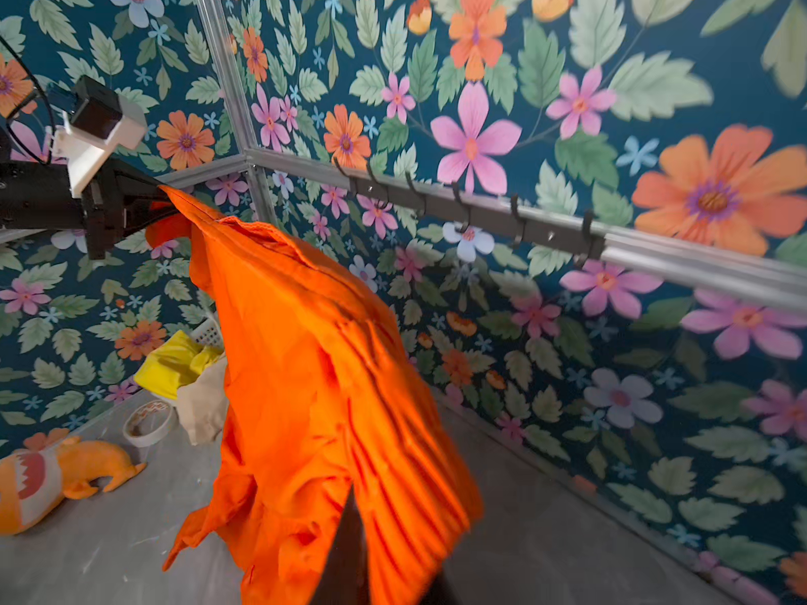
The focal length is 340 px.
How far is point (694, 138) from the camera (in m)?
0.302
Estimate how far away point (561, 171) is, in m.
0.391
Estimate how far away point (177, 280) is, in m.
0.843
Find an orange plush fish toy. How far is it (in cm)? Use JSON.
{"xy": [18, 490], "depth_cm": 53.4}
